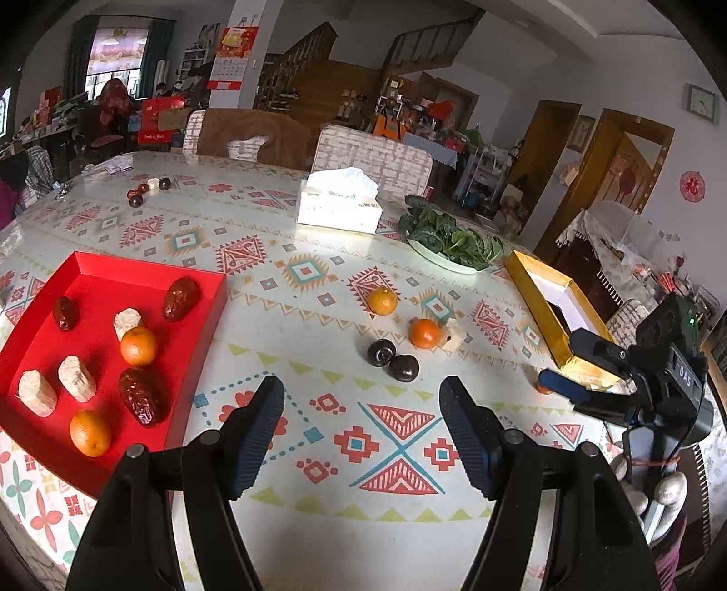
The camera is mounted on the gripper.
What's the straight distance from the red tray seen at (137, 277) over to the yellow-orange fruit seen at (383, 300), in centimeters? 29.1 centimeters.
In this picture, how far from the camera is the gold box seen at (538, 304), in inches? 17.4 inches.
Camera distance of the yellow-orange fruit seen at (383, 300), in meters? 0.318 meters.
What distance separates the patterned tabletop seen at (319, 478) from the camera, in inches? 7.0 inches.
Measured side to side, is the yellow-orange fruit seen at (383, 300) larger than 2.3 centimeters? Yes.
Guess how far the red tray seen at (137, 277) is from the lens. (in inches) 9.5 inches.
